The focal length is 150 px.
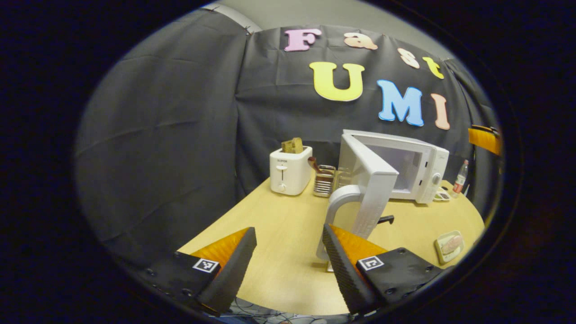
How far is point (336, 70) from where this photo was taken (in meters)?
0.688

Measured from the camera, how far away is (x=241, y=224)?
363 mm

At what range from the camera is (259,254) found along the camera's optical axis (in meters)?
0.264

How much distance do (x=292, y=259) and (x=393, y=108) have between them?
1.018 meters

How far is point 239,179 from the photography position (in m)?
0.979

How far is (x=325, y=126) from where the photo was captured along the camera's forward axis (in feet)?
2.662

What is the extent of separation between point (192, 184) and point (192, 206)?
0.438ft

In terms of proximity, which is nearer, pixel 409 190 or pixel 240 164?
pixel 409 190

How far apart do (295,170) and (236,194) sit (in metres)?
0.605

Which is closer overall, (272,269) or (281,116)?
(272,269)

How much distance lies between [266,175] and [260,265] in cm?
77.8

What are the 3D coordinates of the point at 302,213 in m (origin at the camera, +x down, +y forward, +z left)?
(0.178, 0.436, -0.045)

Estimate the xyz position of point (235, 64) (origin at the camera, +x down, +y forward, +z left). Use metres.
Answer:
(-0.799, 0.716, 0.369)

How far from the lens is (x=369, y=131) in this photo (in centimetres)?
76.2

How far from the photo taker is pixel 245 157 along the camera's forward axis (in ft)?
3.184

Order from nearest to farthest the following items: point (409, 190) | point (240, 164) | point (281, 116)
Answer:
point (409, 190)
point (281, 116)
point (240, 164)

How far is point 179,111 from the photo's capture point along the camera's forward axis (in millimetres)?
486

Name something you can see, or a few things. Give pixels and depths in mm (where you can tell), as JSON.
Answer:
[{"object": "white microwave", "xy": [420, 168]}, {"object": "bottle", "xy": [460, 178]}, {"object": "wooden table", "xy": [278, 225], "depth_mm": 372}, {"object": "white toaster", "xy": [290, 174], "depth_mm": 514}, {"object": "metal rack", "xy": [324, 179], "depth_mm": 537}]
